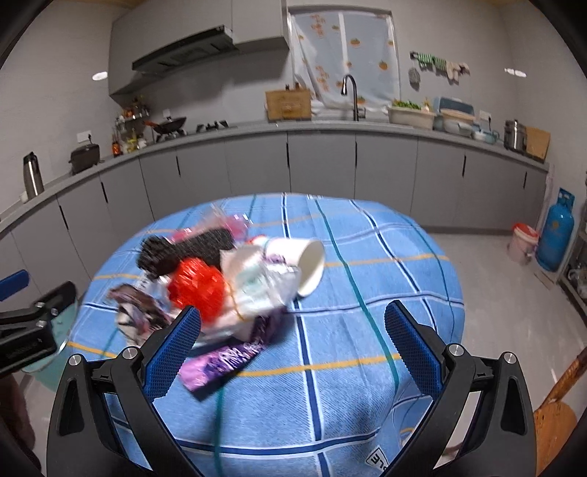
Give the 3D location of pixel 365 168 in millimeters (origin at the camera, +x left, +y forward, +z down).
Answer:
(-484, 1356, -462)

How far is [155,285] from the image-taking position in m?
0.237

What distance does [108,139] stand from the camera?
1.539 m

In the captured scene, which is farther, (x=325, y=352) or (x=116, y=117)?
(x=116, y=117)

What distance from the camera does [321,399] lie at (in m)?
0.148

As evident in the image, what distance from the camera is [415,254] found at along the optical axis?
12.62 inches

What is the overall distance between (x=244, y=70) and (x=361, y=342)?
7.044 ft

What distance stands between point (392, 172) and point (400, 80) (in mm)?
1002

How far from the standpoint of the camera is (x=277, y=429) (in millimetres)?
127

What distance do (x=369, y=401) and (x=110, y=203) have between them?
180.3 cm

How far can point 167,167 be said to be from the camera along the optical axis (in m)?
1.511

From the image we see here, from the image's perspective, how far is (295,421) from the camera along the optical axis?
132 mm

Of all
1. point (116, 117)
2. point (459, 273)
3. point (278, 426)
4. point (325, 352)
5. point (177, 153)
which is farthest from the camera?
point (116, 117)

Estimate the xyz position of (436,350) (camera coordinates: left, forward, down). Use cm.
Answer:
(-5.4, 6.4, 4.1)

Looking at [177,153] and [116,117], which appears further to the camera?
[116,117]

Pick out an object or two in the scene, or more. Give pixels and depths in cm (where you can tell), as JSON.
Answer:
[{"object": "purple wrapper", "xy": [223, 361], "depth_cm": 17.4}, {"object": "small bucket", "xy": [522, 241]}, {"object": "wooden chair", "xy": [553, 421]}, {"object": "tipped white paper cup", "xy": [306, 264]}, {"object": "blue gas cylinder", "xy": [555, 235]}]

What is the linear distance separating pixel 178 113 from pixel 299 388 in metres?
2.394

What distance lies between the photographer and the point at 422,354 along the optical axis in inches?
2.66
